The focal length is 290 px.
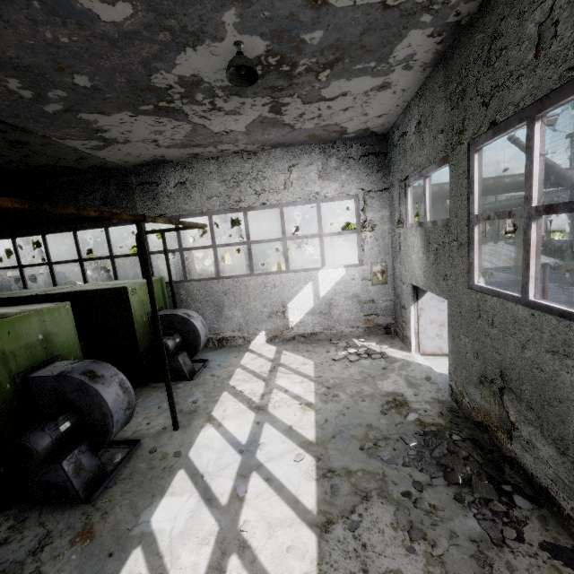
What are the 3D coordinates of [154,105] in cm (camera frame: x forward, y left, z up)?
(612, 282, 387)

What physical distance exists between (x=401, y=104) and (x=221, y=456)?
9.07 meters

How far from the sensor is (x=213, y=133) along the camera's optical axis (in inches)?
312

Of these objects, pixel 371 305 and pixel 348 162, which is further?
pixel 371 305

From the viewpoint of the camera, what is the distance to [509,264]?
549 centimetres

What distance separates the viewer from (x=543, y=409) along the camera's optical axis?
364 centimetres

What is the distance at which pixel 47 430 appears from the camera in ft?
14.6

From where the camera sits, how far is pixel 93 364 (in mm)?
5336

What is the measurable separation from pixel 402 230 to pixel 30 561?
9.97m

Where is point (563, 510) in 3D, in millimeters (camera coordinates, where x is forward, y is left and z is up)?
(3465, -3340, -2701)

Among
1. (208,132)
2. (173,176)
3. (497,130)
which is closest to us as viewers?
(497,130)

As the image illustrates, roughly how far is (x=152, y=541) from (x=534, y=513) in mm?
5059

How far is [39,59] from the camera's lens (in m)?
4.41

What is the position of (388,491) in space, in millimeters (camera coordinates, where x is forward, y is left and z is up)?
(4234, -1502, -3024)

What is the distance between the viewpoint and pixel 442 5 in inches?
164

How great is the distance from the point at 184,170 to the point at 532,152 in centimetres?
975

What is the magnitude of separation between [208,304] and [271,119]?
6.65 m

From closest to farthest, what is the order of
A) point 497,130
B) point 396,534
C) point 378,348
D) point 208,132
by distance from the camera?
point 396,534 < point 497,130 < point 208,132 < point 378,348

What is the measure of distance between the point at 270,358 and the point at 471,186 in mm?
7202

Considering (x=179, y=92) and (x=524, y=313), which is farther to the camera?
(x=179, y=92)

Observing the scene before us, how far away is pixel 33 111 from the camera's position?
5.87 meters

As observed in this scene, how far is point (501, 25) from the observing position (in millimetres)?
3789

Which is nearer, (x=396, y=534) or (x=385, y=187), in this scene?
(x=396, y=534)
